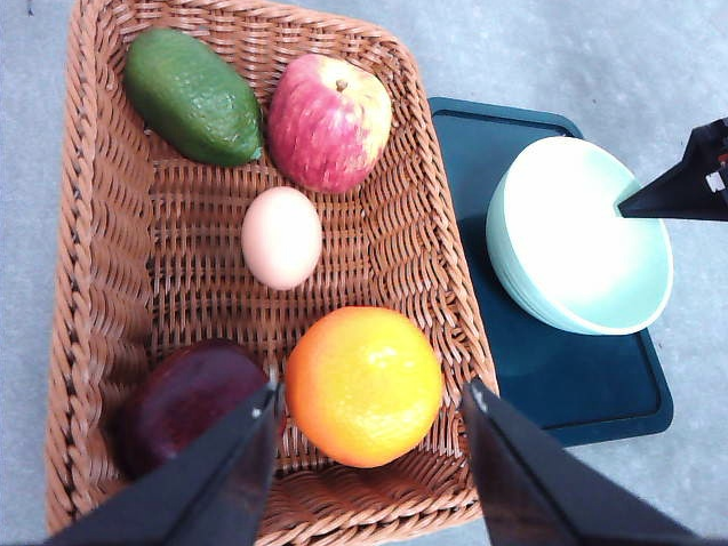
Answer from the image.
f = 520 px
> distance the orange fruit at x=364, y=386 and the light-brown egg at x=281, y=238
Measure in m.
0.090 m
> How much distance separates the camera from the red-yellow apple at x=330, y=119? Measure in m.
0.277 m
> Please tell me the depth of pixel x=479, y=110 as seen from the camera. Measure in m.
0.426 m
> Who is nearer to the camera, the orange fruit at x=364, y=386 or the light-brown egg at x=281, y=238?
the orange fruit
> Distance, the dark purple fruit at x=186, y=399 to the wicker basket at x=102, y=227? Measure in m.
0.091 m
